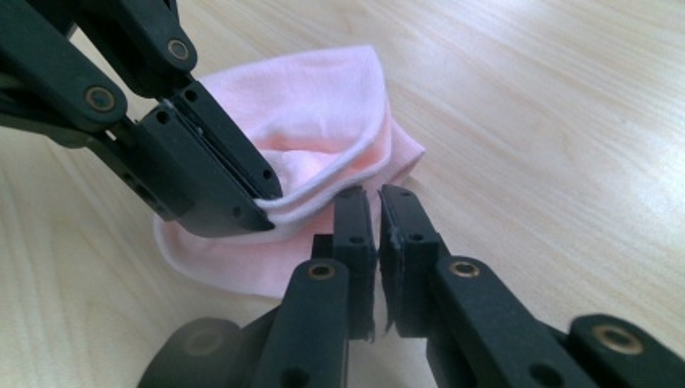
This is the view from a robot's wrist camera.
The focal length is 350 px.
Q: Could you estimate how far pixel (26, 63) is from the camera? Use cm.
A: Maybe 6.0cm.
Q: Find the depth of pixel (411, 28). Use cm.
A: 20.0cm.
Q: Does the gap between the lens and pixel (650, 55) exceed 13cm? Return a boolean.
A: True
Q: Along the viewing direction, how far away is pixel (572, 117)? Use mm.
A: Roughly 159mm.
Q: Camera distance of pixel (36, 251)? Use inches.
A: About 5.1in.
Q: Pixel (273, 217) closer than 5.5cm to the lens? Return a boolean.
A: False
